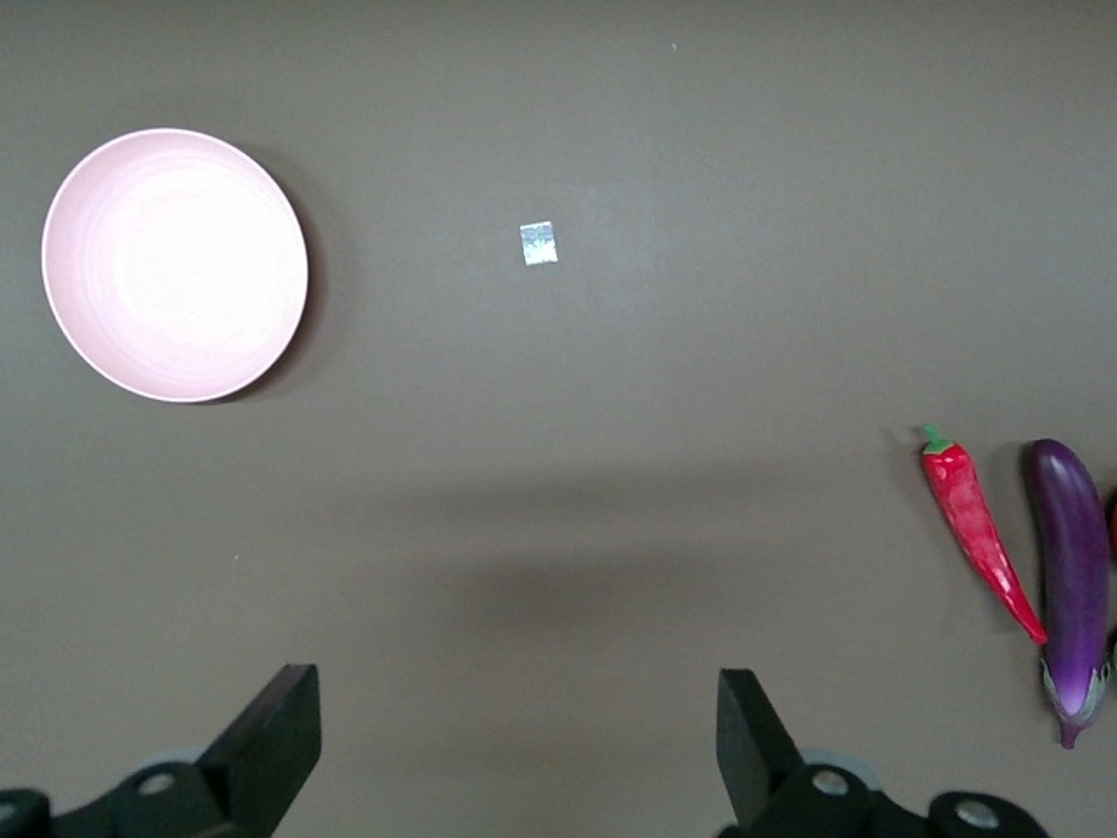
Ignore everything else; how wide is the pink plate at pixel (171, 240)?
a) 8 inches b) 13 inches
a
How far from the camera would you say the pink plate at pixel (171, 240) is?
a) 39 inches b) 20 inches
b
